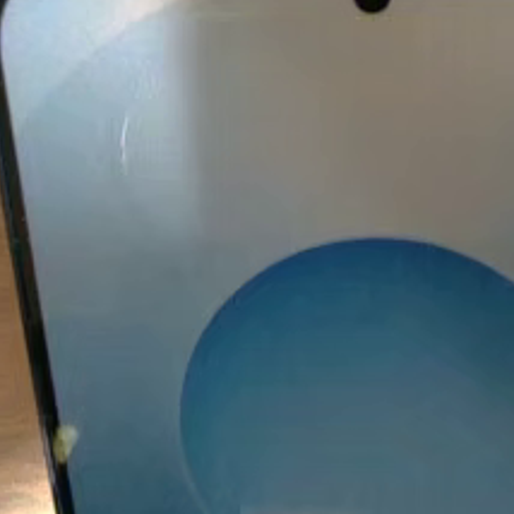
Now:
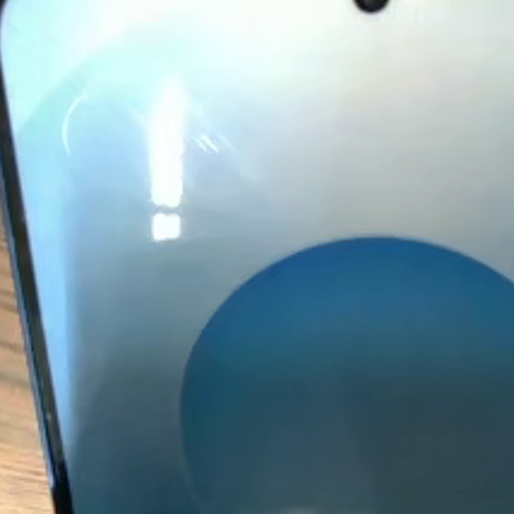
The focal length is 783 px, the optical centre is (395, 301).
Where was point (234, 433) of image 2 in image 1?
moved
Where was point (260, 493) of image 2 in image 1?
moved
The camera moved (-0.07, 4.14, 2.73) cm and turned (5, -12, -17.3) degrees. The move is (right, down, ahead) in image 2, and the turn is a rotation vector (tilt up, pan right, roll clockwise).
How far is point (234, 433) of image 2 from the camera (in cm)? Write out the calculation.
Match in image 1: it moved, so can't triangulate
Depth ≈ 8.3 cm
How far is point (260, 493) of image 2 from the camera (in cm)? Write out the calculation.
Match in image 1: it moved, so can't triangulate
Depth ≈ 8.5 cm
